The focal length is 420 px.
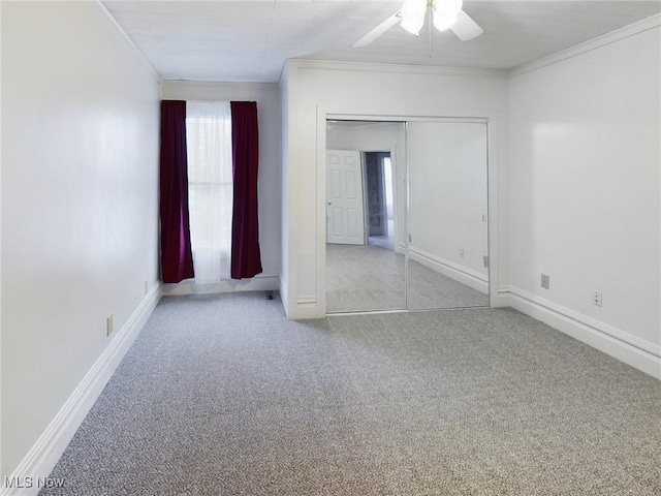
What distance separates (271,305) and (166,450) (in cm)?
249

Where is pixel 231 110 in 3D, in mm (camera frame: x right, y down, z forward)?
(-1081, -1511, 4656)

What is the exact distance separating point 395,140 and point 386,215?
741mm

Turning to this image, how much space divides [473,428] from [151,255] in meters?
3.36

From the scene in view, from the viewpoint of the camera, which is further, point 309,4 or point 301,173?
point 301,173

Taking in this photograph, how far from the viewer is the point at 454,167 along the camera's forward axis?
4281 mm

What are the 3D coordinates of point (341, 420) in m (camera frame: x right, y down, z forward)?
(0.06, 0.88, 2.18)

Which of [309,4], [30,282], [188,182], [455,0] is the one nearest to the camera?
[30,282]

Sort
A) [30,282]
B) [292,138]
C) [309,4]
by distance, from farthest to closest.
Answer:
1. [292,138]
2. [309,4]
3. [30,282]

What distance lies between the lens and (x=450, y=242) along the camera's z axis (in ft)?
14.2

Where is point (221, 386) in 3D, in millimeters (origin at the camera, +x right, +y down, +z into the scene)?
(-659, 840, 2568)

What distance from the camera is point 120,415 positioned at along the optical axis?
223 cm

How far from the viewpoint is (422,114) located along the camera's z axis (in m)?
4.07

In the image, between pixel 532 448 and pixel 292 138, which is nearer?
pixel 532 448

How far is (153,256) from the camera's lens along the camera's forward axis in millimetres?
4324

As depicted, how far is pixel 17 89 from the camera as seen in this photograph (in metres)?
1.54

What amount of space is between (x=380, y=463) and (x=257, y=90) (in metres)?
4.13

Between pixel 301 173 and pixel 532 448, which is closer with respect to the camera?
pixel 532 448

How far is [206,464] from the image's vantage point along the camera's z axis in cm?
183

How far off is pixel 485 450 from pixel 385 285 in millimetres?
2418

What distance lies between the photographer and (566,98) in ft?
11.4

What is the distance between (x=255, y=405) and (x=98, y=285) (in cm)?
117

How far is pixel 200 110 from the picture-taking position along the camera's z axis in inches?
182
